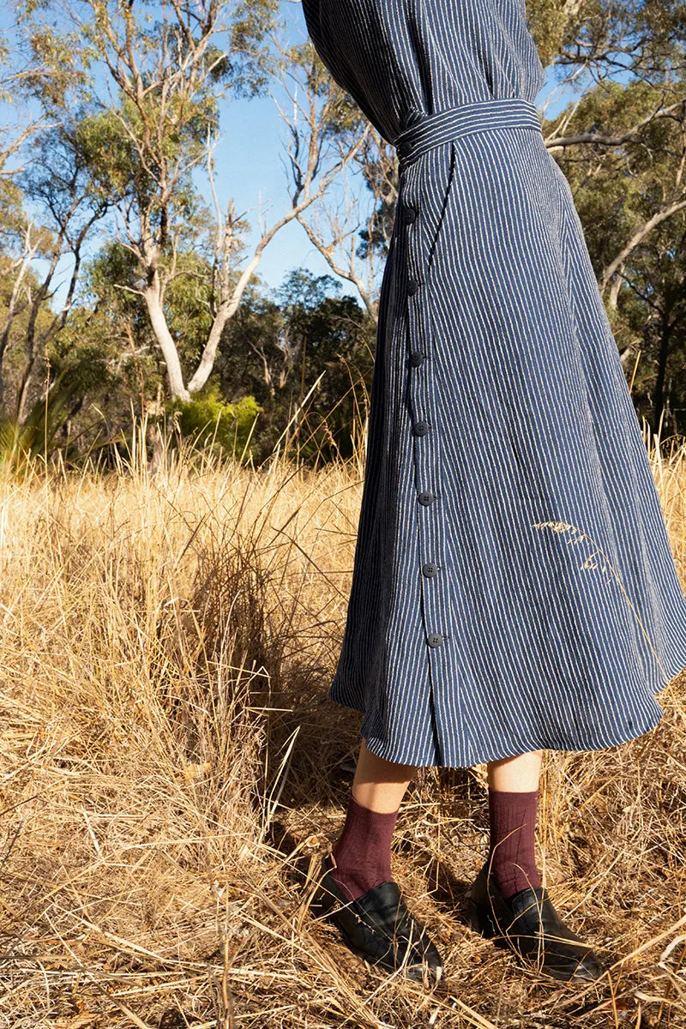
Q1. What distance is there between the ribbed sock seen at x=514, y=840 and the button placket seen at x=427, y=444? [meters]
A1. 0.55 m

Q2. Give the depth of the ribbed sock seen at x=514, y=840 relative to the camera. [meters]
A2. 1.77 m

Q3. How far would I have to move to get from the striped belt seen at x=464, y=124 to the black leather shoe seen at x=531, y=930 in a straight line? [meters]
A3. 1.06 m

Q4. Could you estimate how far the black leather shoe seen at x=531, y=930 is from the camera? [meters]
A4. 1.75 m

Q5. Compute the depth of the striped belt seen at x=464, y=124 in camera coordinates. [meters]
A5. 1.70 m

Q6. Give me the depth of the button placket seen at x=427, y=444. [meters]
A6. 1.70 m

